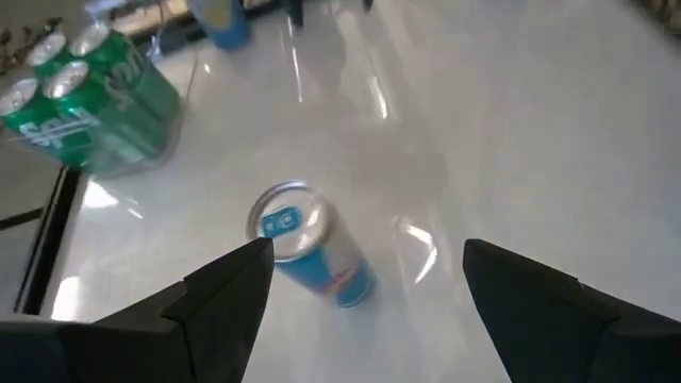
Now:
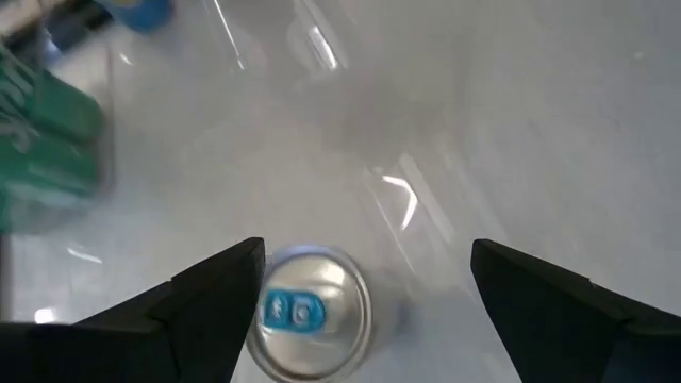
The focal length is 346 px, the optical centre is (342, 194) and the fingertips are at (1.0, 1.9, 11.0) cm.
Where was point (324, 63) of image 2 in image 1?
[375, 110]
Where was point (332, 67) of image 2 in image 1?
[382, 116]
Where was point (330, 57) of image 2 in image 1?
[382, 108]
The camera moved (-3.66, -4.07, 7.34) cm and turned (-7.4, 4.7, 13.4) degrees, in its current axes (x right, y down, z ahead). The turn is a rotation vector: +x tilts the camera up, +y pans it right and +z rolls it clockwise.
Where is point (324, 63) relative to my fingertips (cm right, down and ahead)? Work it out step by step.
Same point in image 1: (375, 110)
Lens distortion: small
With the camera's turn undone = (375, 110) rotated by (7.4, -4.7, -13.4) degrees = (321, 59)
Parallax in y = 59 - 63 = -4 px, too small to triangulate
Depth by eye ≈ 32.6 cm
Right of the camera ≈ -1.8 cm
Down from the camera ≈ -12.5 cm
Offset = (right, down, depth) - fingertips = (-1.8, -12.5, 32.6) - (1.0, 1.9, 11.0) = (-2.8, -14.4, 21.6) cm
Between the fingers? no
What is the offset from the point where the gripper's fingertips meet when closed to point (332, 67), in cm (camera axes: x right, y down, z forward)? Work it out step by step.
Same point in image 1: (382, 116)
Lens distortion: small
With the camera's turn undone = (382, 116) rotated by (7.4, -4.7, -13.4) degrees = (330, 64)
Parallax in y = 64 - 67 = -3 px, too small to triangulate
Depth by eye ≈ 32.2 cm
Right of the camera = (x - centre x) × depth / focal length = (332 - 342) × 32.2 / 346 = -0.9 cm
Down from the camera = (y - centre y) × depth / focal length = (67 - 194) × 32.2 / 346 = -11.8 cm
Offset = (right, down, depth) - fingertips = (-0.9, -11.8, 32.2) - (1.0, 1.9, 11.0) = (-1.9, -13.7, 21.2) cm
Between the fingers? no
